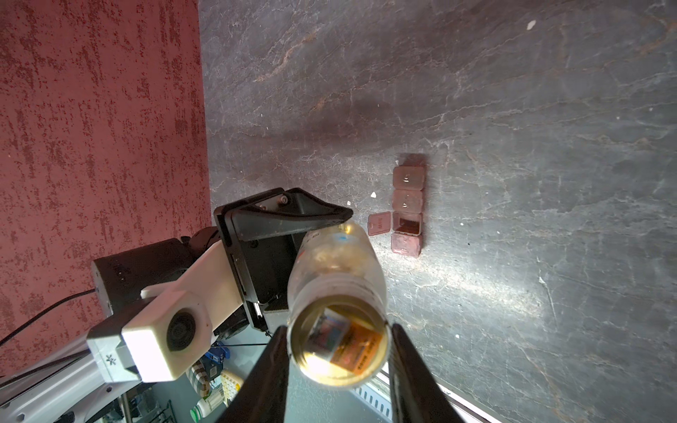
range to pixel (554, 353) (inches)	10
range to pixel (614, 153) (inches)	8
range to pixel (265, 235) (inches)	6
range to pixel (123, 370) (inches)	5
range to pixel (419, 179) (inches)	12
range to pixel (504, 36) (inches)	10
